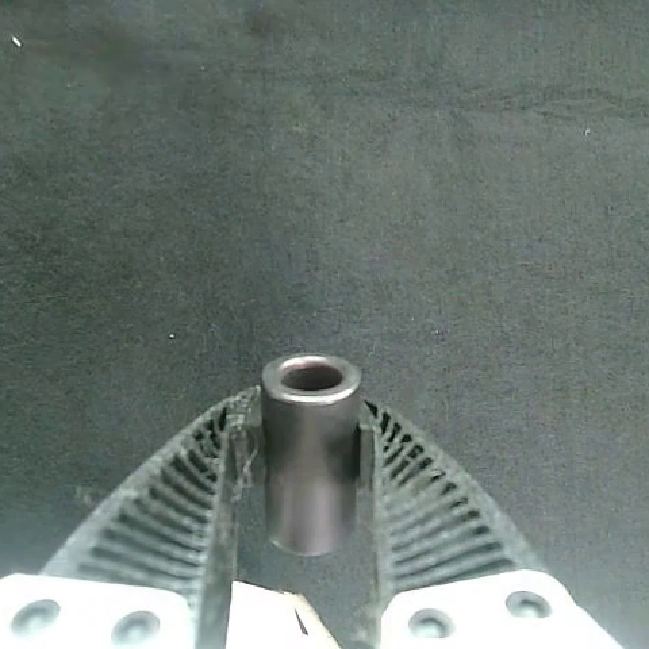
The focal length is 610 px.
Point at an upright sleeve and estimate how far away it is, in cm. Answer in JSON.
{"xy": [313, 468], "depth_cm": 12.3}
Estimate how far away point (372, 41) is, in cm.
26.9
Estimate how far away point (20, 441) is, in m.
0.226
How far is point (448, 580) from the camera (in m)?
0.086
